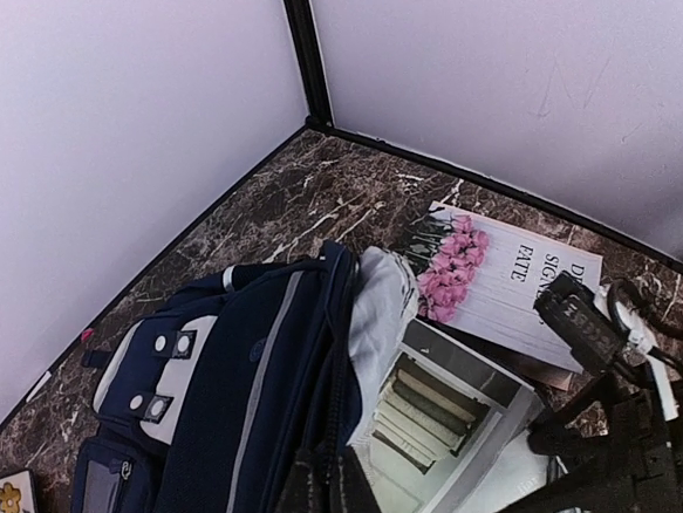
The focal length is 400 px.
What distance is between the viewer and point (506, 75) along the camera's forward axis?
476mm

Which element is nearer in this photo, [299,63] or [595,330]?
[595,330]

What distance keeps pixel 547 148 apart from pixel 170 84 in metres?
0.535

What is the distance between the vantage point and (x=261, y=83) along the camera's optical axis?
1.994 feet

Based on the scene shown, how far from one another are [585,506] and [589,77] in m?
0.472

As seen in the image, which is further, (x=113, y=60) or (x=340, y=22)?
(x=340, y=22)

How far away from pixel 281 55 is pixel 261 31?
62mm

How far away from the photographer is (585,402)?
0.223 metres

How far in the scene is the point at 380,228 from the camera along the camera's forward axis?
523mm

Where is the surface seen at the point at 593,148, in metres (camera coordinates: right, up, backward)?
(0.345, 0.145, -0.462)

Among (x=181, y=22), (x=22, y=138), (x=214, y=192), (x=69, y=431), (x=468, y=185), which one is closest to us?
(x=22, y=138)

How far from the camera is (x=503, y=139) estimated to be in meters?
0.555

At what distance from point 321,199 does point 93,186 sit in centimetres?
31.8

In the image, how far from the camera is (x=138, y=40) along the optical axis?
1.351 ft

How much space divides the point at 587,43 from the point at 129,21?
55.9cm

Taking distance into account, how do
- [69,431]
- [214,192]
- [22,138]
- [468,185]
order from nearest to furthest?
[22,138], [69,431], [468,185], [214,192]

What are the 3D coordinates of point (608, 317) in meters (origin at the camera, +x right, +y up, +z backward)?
(0.132, -0.031, -0.168)

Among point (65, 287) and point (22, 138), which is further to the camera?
point (65, 287)

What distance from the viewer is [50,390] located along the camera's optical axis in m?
0.424

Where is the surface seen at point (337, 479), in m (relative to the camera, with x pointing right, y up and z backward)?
(0.000, -0.047, -0.076)

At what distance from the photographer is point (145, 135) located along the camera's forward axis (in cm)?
48.0

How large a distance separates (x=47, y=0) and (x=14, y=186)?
21.9 cm

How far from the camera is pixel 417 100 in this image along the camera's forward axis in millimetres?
602
